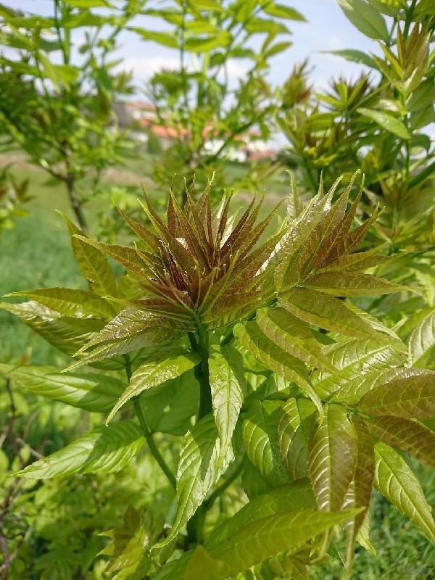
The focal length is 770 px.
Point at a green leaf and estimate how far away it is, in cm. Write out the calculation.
Position in the image: (359, 486)
Opposite edges: (349, 571), (365, 423)
Span in pixels = √((365 − 349)² + (571 − 423)²) = 149 px
True span ≈ 7.3 cm
Distance = focal length × true span / span in pixels = 770 × 7.3 / 149 = 37.7 cm
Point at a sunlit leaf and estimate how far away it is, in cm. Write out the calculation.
Position in the image: (91, 452)
Opposite edges: (20, 475), (142, 436)
Span in pixels = √((142 − 20)² + (475 − 436)²) = 128 px
True span ≈ 7.8 cm
Distance = focal length × true span / span in pixels = 770 × 7.8 / 128 = 46.9 cm
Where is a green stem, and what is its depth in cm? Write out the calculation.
Position in the image: (148, 431)
Opposite edges: (124, 356), (175, 488)
Span in pixels = √((175 − 124)² + (488 − 356)²) = 142 px
True span ≈ 9.5 cm
Distance = focal length × true span / span in pixels = 770 × 9.5 / 142 = 51.5 cm
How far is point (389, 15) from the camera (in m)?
0.54
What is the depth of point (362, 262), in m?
0.41
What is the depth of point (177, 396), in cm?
51.9
